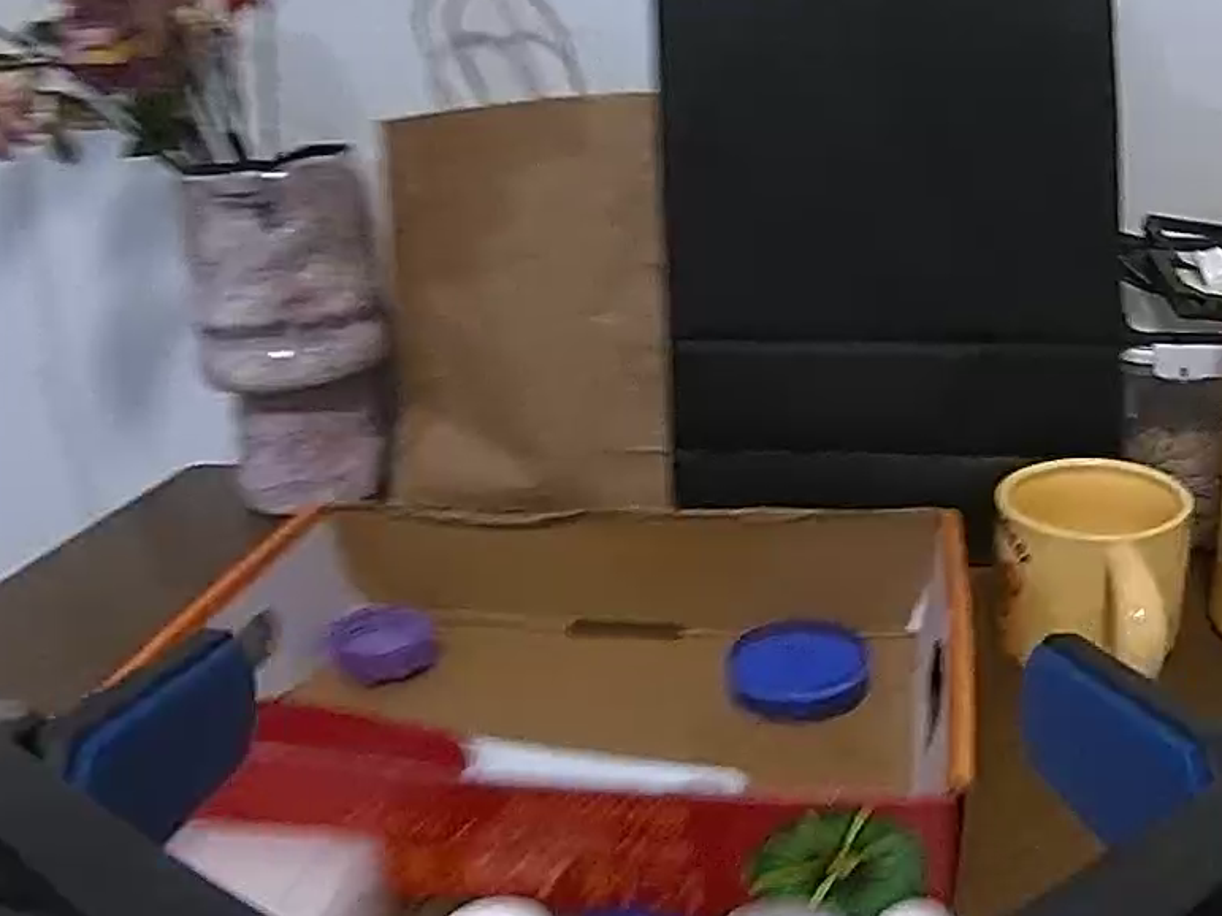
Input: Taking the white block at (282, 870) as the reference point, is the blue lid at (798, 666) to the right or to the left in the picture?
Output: Right
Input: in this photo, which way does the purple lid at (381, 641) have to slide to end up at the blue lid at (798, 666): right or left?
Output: Right
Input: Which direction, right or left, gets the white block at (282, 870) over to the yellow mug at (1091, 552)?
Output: Right
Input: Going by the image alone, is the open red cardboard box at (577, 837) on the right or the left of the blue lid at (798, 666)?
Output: Left
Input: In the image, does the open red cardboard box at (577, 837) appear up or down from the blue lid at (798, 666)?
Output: Down
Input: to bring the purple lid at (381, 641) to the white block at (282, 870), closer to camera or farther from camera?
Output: Closer
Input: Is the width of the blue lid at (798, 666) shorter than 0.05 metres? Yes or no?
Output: No
